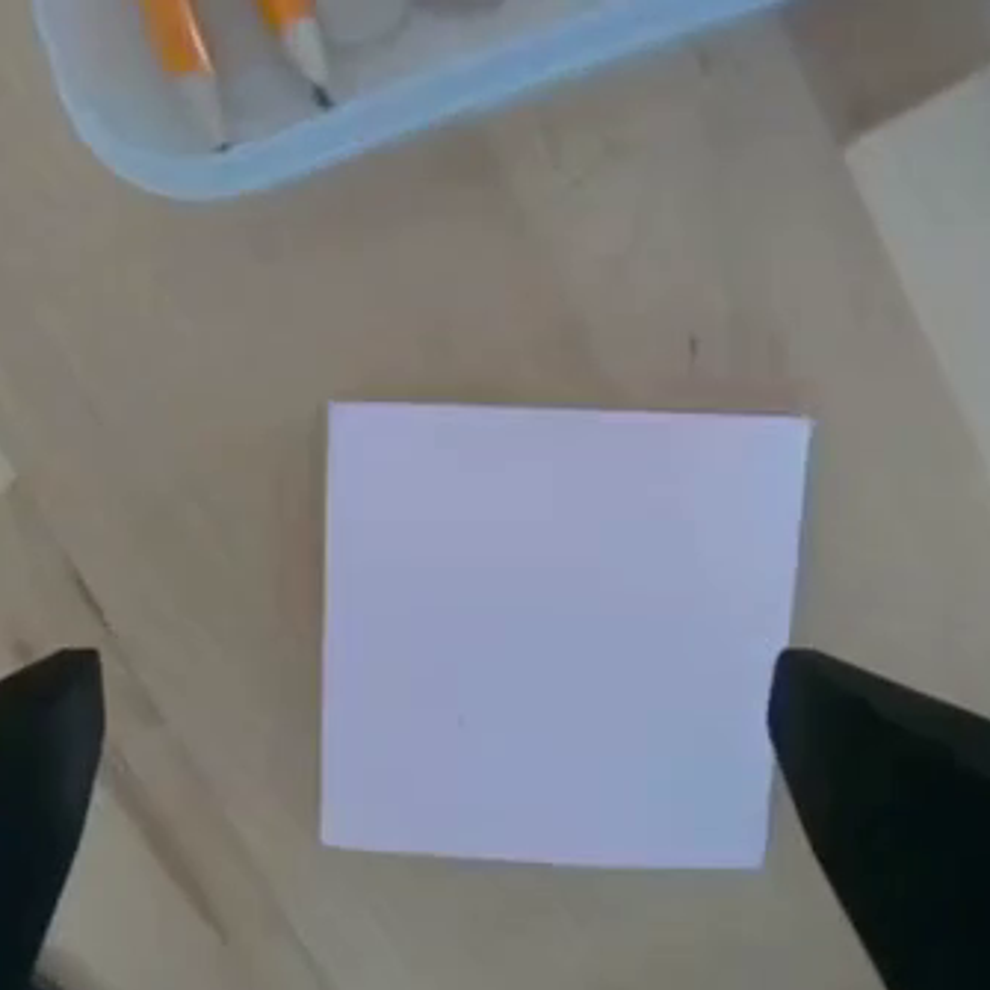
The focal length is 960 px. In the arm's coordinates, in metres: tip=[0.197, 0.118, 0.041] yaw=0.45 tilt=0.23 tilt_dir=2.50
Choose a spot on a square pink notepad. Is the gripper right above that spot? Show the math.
Square pink notepad: at (562, 542)
Going straight down, the gripper lands at: (455, 599)
Error right in the image ~ 0.017 m
Error up in the image ~ 0.011 m
Image right, in the arm's axes = (cos(yaw), sin(yaw)) = (cos(0.45), sin(0.45)) = (0.900, 0.435)
Image up, in the arm's axes = (-sin(yaw), cos(yaw)) = (-0.435, 0.900)
Move = error right * image right + error up * image up = 0.017 * (0.900, 0.435) + 0.011 * (-0.435, 0.900) = (0.011, 0.017) m
Goal = tip + move = (0.197, 0.118) + (0.011, 0.017) = (0.208, 0.135) m
Length of the move = sqrt(0.011**2 + 0.017**2) = 0.02025 m
Lined up (within 0.02 m)? 0.02025 >= 0.02, so no
